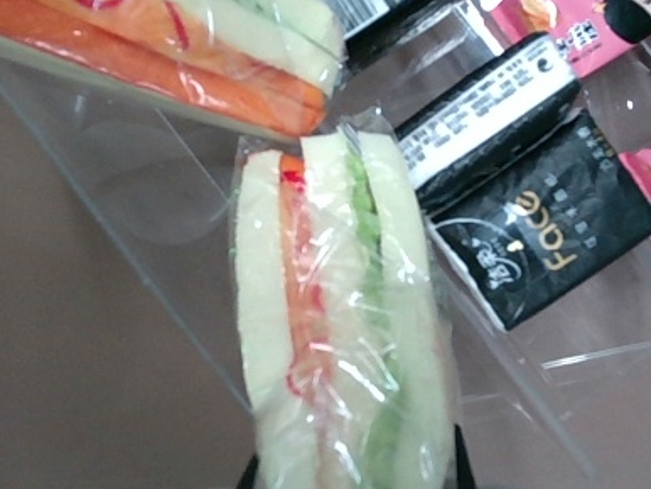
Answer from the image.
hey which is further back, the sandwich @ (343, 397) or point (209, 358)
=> point (209, 358)
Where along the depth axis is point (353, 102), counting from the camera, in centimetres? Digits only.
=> 35
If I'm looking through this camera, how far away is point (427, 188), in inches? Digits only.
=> 8
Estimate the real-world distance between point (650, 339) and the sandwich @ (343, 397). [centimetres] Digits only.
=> 27
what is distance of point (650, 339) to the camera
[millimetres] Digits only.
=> 340
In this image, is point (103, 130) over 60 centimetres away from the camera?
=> no
